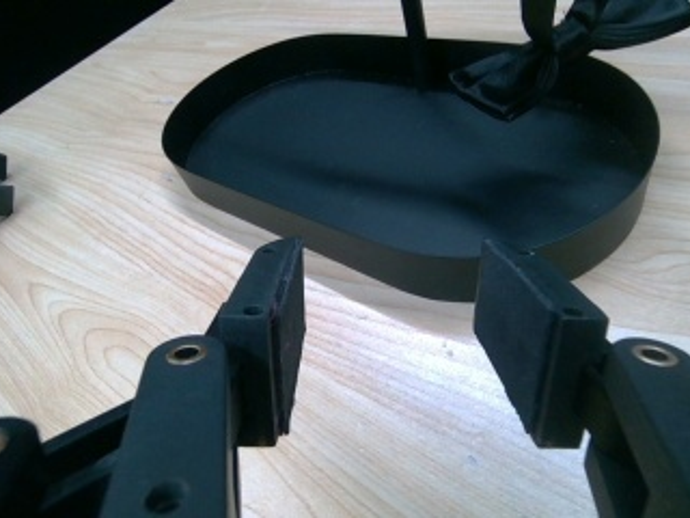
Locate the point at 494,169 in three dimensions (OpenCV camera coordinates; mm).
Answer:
(77, -46, 238)

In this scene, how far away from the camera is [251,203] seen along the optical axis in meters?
0.242

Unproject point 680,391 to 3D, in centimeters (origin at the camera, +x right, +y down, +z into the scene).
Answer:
(4.3, 1.7, 5.9)

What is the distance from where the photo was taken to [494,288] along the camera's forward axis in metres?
0.093

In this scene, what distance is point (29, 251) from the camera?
0.317m

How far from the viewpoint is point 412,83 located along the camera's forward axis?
31.2 centimetres

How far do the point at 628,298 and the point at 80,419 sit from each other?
23.7cm

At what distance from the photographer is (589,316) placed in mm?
71

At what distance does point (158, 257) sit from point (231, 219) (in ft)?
0.155

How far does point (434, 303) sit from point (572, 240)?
0.197 ft

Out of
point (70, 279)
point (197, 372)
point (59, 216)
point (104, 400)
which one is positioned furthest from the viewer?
point (59, 216)

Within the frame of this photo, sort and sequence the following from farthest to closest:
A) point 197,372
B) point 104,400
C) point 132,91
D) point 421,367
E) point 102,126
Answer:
point 132,91, point 102,126, point 104,400, point 421,367, point 197,372

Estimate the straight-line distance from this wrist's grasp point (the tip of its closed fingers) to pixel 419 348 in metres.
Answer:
0.084

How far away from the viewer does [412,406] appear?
6.83 inches

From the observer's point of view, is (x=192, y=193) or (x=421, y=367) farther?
(x=192, y=193)

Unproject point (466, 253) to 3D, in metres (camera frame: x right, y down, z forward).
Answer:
(0.055, -0.002, 0.209)

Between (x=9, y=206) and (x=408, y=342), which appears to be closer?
(x=408, y=342)

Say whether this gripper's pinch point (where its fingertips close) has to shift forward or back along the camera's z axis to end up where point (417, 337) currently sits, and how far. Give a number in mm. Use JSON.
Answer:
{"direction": "forward", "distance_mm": 79}

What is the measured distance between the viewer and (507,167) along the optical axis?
9.29 inches

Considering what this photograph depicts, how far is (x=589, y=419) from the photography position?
72 mm

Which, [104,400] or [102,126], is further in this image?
[102,126]

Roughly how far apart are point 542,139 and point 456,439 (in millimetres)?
162

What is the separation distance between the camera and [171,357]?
0.225 feet

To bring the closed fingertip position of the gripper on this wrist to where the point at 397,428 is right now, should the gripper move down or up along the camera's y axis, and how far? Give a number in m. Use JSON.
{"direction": "down", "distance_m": 0.055}

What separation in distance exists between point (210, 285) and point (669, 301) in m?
0.205

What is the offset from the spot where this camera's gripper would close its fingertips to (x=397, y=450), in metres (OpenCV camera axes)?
(0.008, 0.061, 0.053)

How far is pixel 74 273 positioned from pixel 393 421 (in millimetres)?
221
